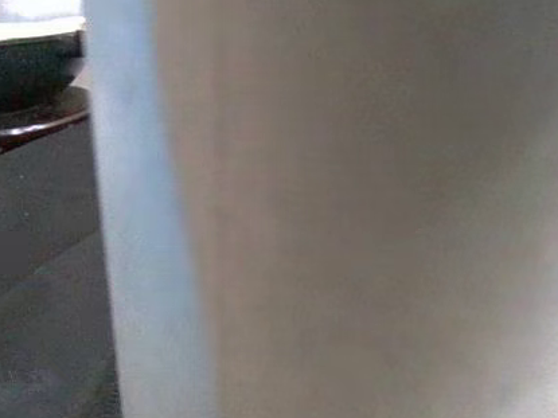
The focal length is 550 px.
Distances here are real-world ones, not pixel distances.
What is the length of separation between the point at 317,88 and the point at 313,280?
1.8 cm

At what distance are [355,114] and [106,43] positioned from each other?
2.5 cm

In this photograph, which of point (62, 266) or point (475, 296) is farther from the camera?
point (62, 266)

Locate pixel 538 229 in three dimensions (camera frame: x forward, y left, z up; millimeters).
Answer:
(52, -24, -2)

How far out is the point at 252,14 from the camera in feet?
0.15

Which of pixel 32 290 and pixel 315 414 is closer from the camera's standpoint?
pixel 315 414

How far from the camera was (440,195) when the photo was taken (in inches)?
1.99

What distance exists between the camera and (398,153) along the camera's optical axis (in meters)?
0.05

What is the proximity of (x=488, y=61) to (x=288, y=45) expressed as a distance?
17mm

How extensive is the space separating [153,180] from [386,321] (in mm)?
27

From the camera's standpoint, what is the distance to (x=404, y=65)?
0.05 metres

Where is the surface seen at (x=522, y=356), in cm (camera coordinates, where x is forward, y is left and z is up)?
(5.7, -2.4, -1.5)

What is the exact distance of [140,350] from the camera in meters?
0.06

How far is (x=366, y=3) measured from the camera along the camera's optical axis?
0.148 ft

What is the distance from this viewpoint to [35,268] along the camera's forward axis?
30.3cm

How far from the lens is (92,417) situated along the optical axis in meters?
0.07

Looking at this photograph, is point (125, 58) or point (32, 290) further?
point (32, 290)

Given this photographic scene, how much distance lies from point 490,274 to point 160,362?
1.40 inches

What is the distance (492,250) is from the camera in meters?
0.05

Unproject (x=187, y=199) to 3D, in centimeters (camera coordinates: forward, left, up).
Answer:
(5.2, 0.9, 0.1)
